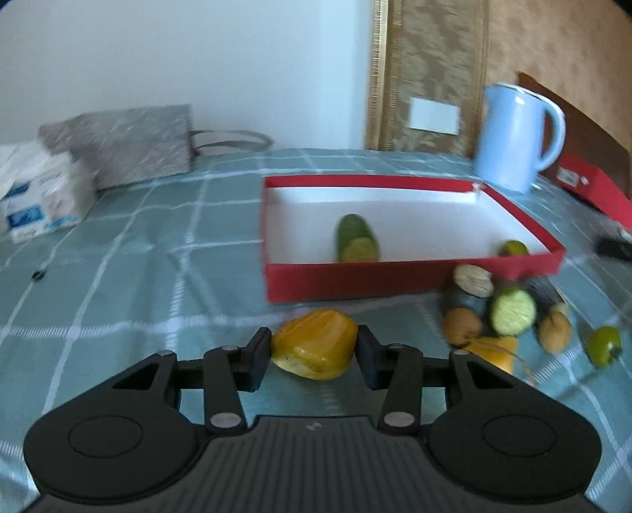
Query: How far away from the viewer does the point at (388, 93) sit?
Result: 0.644 m
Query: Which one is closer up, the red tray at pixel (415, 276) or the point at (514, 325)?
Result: The point at (514, 325)
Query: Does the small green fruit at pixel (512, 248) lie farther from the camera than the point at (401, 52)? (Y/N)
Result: N
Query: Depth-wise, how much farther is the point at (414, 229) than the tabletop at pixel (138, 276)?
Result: 0.091 m
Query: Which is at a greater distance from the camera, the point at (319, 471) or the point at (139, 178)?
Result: The point at (139, 178)
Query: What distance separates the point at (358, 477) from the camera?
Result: 0.043 m
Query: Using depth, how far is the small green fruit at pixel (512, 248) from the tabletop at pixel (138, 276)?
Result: 0.341 m
